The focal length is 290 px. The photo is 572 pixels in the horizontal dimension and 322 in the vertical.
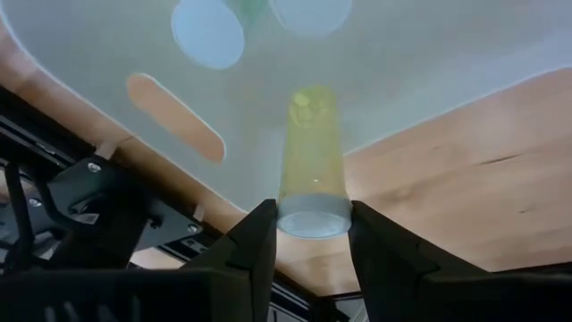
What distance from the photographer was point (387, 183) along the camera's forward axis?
254mm

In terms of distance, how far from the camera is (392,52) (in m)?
0.164

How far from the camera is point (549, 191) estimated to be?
24.6cm

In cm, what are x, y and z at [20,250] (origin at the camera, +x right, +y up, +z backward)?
(-19.2, -6.2, -20.5)

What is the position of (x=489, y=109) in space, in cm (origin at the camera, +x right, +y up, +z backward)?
(13.2, 3.6, -18.9)

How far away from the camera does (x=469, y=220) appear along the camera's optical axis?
28.7 cm

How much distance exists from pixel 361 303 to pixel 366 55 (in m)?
0.422

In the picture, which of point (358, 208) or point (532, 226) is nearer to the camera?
point (358, 208)

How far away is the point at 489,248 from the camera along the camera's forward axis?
0.328 meters

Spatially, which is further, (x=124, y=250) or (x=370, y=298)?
(x=124, y=250)

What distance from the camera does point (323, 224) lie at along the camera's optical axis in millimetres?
99

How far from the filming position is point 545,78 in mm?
169

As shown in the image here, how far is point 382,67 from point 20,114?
25.5 cm

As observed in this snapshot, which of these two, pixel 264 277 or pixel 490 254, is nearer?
pixel 264 277

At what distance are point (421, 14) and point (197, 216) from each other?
0.823ft

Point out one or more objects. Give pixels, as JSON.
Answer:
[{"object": "pale green bottle", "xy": [311, 161]}]

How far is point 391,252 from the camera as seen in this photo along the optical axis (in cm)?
6.6

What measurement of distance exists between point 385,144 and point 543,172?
133mm
